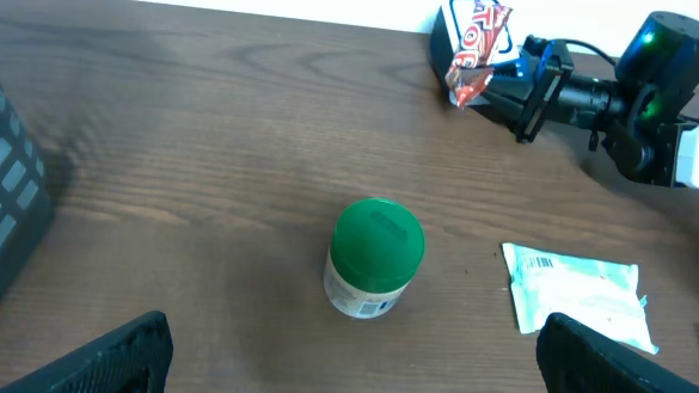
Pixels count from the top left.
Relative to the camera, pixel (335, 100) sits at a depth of 18.2 inches.
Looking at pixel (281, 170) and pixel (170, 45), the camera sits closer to pixel (281, 170).
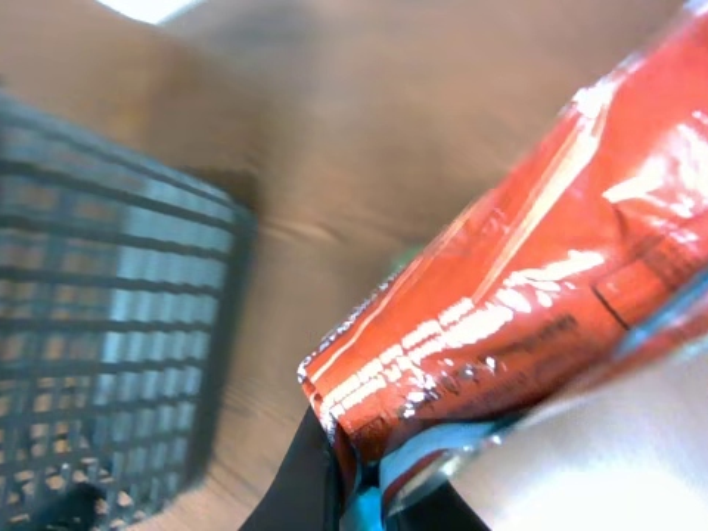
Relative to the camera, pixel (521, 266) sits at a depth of 2.4 inches.
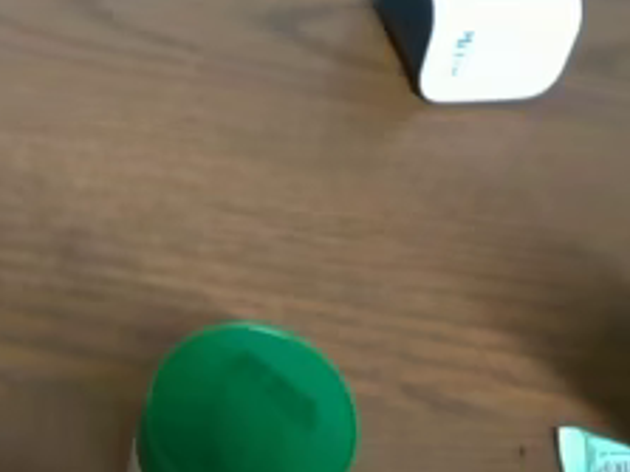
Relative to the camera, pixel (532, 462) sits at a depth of 15.2 inches.
